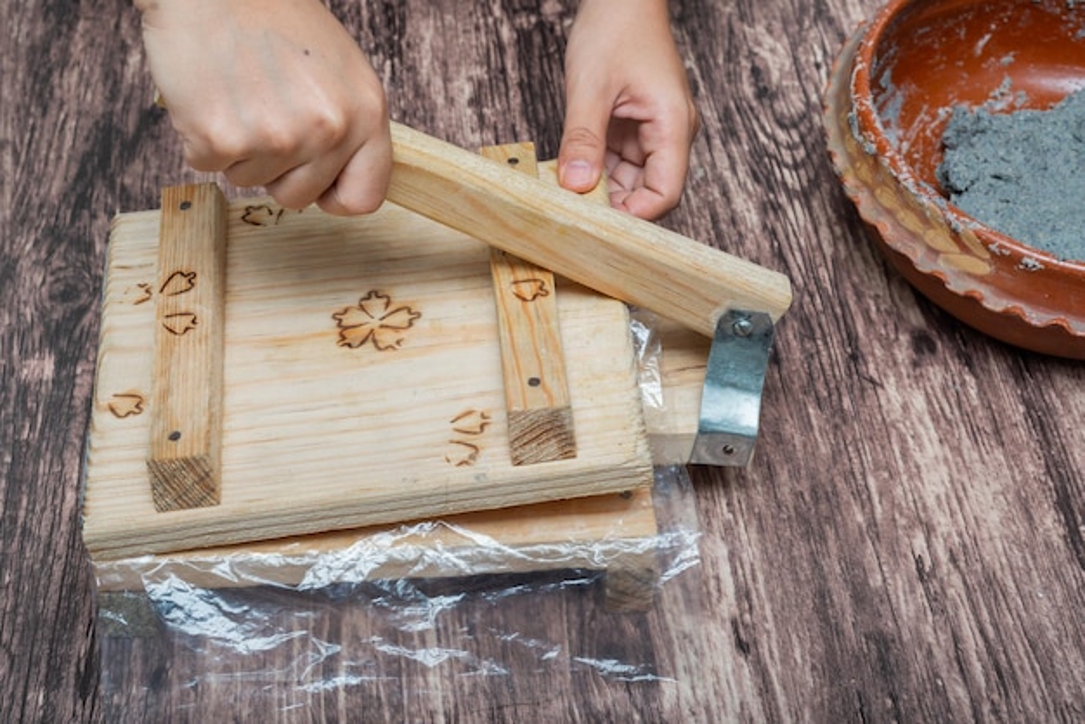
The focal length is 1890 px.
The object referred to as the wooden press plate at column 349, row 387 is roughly 8.2 inches long.
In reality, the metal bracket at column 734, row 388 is 0.9 inches wide.
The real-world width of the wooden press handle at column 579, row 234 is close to 1.2 inches.
